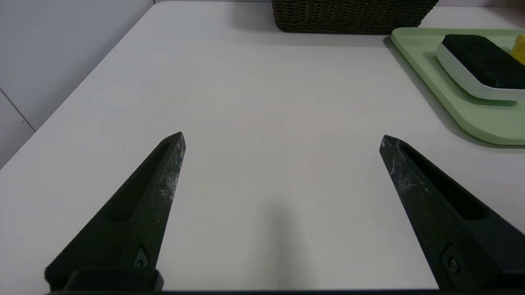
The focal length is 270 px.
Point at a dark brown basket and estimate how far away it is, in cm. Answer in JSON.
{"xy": [329, 17], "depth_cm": 40.9}
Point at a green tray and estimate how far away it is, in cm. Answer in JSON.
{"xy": [491, 119], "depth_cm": 27.5}
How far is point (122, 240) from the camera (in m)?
0.07
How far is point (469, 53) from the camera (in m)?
0.32
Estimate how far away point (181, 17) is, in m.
0.48
